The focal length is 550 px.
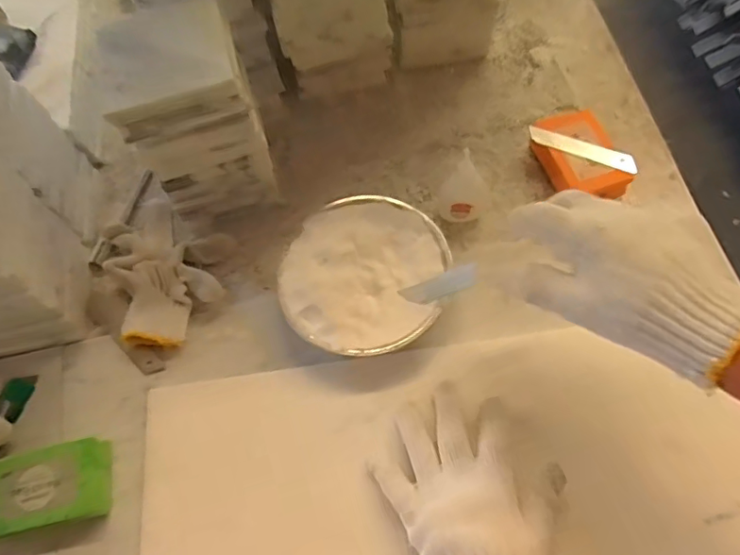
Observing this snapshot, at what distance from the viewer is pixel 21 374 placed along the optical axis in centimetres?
50.7

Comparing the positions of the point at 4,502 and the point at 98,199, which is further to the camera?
the point at 98,199

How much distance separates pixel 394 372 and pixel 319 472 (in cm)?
10.4

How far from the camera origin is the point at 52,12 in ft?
2.044

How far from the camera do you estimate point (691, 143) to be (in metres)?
1.625

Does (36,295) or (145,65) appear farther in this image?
(36,295)

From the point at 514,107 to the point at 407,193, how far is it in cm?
15.8

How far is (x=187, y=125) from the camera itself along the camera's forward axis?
1.454 feet

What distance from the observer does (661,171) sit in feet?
1.799

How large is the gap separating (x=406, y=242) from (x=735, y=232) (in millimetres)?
1355

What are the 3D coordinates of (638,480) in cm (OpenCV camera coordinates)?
(21.1, 16.0, 42.9)

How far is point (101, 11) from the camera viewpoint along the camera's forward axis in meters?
0.683

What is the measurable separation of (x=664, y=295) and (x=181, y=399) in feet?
1.233

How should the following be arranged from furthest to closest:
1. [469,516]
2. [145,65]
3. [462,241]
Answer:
[462,241]
[145,65]
[469,516]

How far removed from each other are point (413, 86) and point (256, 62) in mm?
178

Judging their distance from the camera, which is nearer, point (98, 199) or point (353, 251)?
point (353, 251)

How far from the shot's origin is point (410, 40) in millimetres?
607

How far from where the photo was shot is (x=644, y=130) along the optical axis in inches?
22.42

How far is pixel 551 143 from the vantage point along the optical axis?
20.64 inches

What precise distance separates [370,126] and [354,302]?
0.248 metres

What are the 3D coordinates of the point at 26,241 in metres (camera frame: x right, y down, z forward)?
(-0.290, -0.031, 0.462)

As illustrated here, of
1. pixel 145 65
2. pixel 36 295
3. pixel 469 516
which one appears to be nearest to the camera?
pixel 469 516

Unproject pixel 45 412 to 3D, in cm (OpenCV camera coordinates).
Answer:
(-29.2, 12.1, 49.2)
